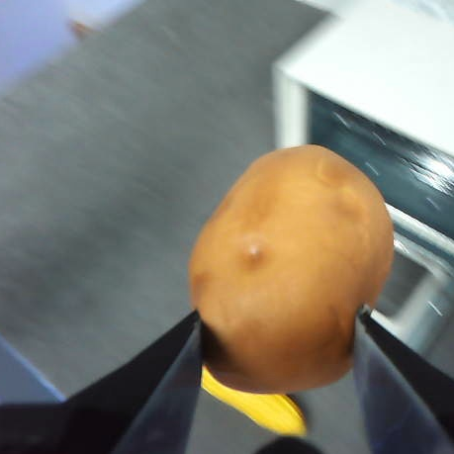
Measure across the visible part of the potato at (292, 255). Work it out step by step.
Real span ≈ 7.8 cm
Opposite edges: (239, 389), (334, 152)
Span in the image = √((334 - 239)² + (389 - 152)²) = 255 px
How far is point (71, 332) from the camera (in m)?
0.548
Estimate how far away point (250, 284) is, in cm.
11.3
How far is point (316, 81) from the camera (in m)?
0.461
